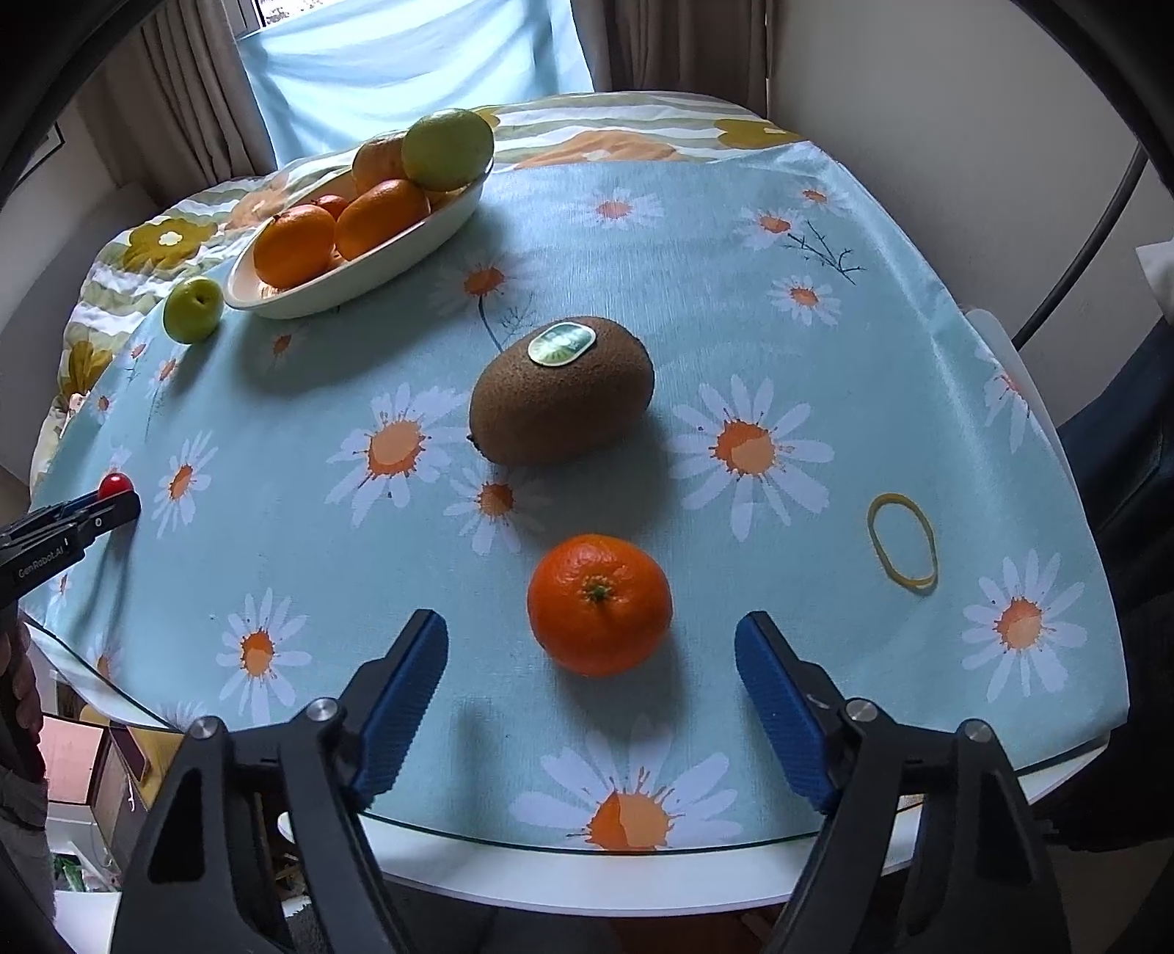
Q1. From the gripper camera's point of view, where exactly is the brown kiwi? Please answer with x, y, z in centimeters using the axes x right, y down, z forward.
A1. [-0.8, -3.3, 13.1]

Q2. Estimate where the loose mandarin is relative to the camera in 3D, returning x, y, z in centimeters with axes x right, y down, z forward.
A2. [0.3, 2.5, 10.8]

